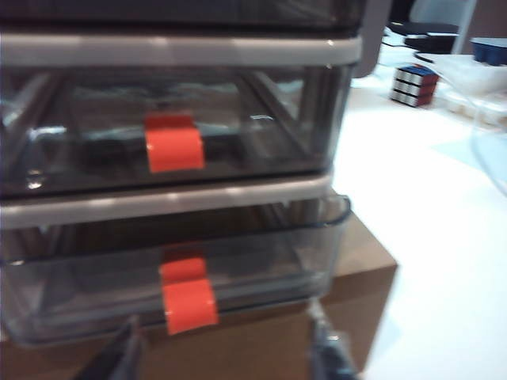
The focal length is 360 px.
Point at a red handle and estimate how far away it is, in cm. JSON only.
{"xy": [188, 305], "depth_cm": 13.0}
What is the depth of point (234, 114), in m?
0.134
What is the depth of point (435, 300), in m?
0.294
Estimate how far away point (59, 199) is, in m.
0.123
